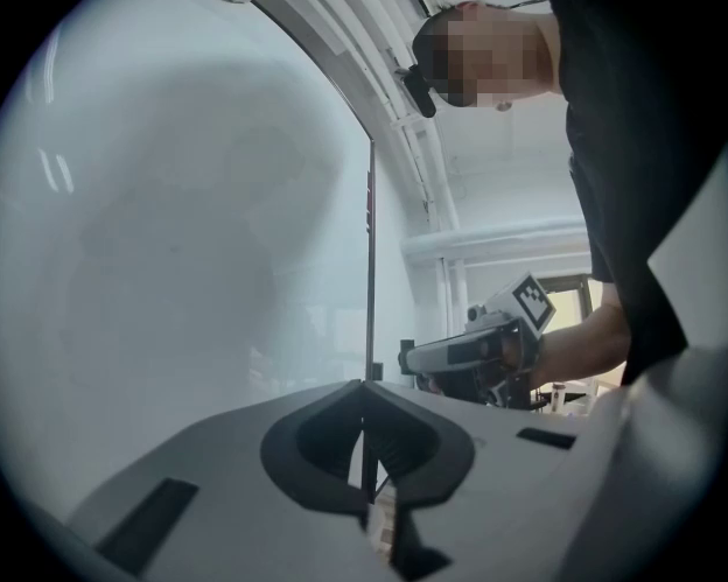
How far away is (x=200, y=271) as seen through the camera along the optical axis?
9.4 centimetres

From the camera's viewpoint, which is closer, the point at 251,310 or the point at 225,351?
the point at 225,351

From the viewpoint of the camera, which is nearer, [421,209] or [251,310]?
[251,310]

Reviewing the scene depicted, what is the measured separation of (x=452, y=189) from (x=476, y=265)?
1000 mm

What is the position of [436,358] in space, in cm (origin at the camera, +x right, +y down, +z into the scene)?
(7.7, 7.1, 17.1)

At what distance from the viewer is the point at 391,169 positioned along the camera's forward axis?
172.5 centimetres

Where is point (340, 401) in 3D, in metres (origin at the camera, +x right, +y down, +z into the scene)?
(-0.012, 0.056, 0.079)

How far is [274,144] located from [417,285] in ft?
6.720

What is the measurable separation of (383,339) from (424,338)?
0.949 m

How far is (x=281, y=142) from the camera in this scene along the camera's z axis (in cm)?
15.6

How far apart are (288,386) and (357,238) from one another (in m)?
0.238

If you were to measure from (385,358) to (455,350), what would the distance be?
42.07 inches

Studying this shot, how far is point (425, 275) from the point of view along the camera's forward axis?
6.714 ft

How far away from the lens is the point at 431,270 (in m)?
2.024

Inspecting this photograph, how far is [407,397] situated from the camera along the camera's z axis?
81 mm

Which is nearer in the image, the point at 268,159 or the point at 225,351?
the point at 225,351

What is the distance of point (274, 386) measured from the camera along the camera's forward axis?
13.5 centimetres

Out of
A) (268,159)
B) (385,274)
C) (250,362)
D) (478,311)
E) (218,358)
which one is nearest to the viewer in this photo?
(218,358)

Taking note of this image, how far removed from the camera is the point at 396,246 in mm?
1555

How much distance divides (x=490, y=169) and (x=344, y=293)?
9.034ft

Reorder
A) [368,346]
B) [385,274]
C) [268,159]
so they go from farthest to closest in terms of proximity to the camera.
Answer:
[385,274] → [368,346] → [268,159]

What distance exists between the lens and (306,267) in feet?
0.609

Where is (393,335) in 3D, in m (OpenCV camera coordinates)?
(0.229, 0.342, 1.318)
